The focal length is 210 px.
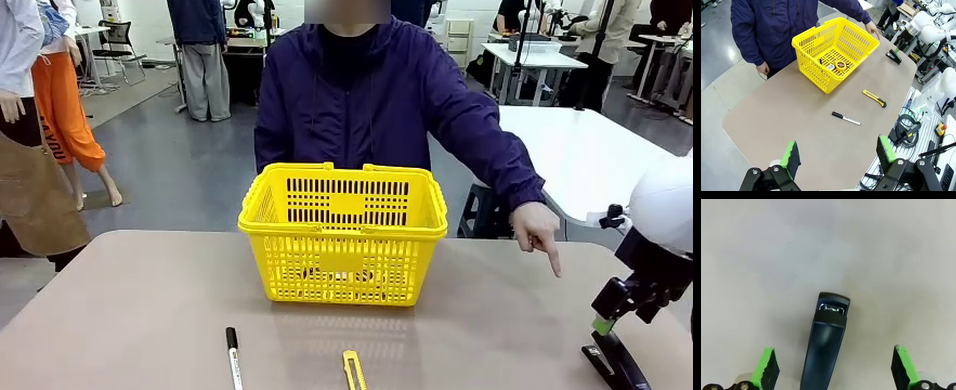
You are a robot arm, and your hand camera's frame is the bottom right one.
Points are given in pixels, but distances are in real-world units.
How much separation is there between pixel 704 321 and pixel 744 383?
0.611 ft

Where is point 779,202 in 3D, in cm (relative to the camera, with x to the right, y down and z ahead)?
(-5.1, -9.5, 20.1)

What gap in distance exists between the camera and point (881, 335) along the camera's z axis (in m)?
0.23

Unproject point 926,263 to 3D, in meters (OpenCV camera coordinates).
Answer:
(0.102, -0.032, 0.204)

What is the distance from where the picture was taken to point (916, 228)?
7.75 inches

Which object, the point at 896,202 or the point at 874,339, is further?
the point at 874,339

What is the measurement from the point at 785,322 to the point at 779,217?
0.11 metres

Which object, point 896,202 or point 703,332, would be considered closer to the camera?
point 896,202

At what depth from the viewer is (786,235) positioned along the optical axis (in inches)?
8.22

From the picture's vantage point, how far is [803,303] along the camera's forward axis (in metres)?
0.22

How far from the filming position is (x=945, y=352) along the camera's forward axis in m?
0.23

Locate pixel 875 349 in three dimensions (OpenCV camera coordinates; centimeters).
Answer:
(5.3, 6.3, 23.0)

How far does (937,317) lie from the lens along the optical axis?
0.711ft

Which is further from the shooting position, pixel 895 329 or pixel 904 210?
pixel 895 329

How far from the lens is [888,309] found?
0.22 meters

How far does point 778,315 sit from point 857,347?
9.5cm

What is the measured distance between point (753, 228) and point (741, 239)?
0.059 feet

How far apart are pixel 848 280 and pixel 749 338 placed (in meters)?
0.14

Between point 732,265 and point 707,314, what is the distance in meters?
0.08

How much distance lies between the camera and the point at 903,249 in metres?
0.20

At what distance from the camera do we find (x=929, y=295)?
8.34 inches
